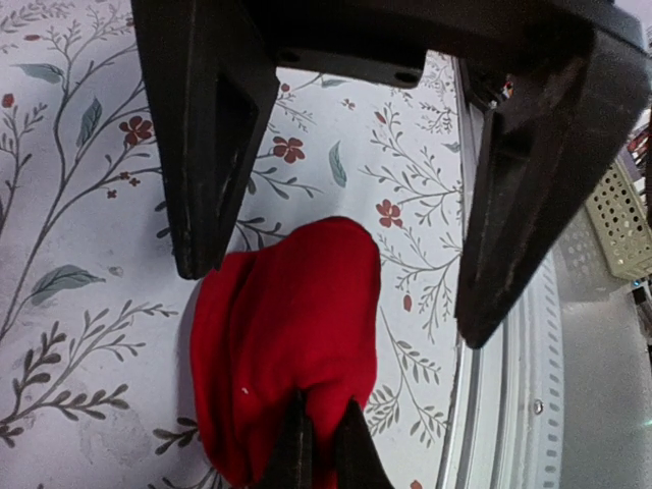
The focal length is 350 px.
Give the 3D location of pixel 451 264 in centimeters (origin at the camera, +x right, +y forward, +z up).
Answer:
(7.5, 19.1, -1.4)

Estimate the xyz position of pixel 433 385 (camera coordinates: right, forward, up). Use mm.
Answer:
(52, 148, -68)

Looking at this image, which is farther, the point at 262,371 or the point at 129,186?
the point at 129,186

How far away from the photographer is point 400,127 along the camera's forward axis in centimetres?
22.9

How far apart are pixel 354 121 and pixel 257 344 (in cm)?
15.7

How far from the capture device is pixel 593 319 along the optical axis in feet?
0.92

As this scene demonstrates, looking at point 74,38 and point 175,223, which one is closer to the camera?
point 175,223

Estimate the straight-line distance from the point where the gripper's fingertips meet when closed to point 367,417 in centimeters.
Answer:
4.0

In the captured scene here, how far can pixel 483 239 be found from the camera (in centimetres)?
8.9

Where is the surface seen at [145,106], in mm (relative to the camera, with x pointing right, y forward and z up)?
(-80, 135, 60)

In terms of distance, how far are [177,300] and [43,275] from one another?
4.9cm

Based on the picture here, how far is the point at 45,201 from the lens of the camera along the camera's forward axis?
0.320 feet

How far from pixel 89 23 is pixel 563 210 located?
227 mm

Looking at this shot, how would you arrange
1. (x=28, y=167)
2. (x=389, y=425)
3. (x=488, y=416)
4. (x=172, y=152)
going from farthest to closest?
(x=488, y=416) > (x=389, y=425) > (x=28, y=167) > (x=172, y=152)

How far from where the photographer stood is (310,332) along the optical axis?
8.8 cm

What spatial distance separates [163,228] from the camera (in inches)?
4.67

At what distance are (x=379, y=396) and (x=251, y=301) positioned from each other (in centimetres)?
7.0

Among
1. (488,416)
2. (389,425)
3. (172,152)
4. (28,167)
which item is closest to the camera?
(172,152)

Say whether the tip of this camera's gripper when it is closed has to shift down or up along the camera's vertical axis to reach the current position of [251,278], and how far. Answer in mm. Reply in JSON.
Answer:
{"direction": "up", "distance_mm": 39}

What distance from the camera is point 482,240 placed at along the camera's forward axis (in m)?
0.09

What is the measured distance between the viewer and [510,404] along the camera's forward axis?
6.61 inches

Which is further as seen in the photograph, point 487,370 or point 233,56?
point 487,370

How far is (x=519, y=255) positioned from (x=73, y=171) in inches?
5.75

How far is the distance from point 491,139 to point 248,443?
0.12 meters

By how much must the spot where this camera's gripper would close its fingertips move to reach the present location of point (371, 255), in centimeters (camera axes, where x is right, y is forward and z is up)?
(1.5, 1.4, 4.7)

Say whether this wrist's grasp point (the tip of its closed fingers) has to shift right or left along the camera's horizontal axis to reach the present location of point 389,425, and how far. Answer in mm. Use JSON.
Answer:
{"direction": "right", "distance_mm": 27}

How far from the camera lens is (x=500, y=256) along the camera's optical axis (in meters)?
0.07
